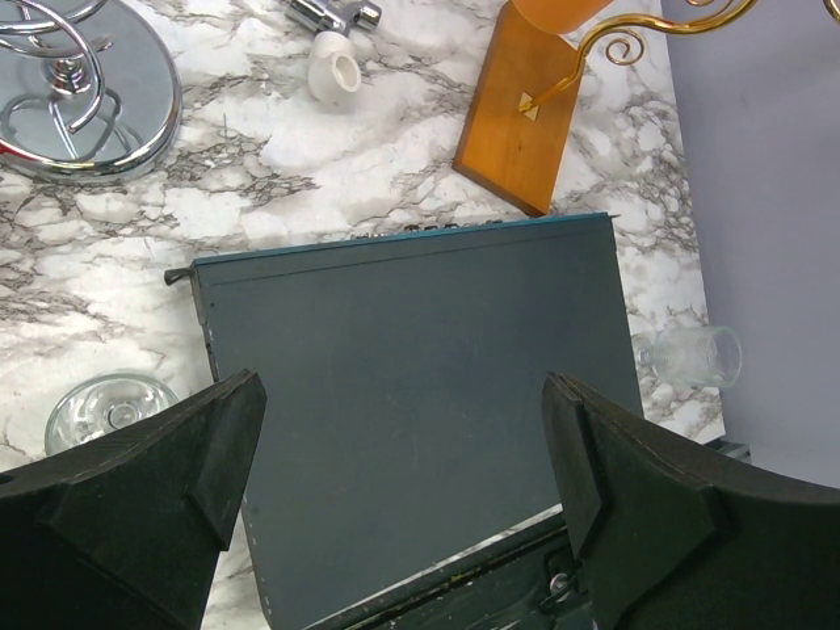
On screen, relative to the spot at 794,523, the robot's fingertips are higher.
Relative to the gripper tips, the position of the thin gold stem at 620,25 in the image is higher.
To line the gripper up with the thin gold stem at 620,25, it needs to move 17.3 cm right.
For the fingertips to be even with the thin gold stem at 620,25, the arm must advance 38.9 cm.
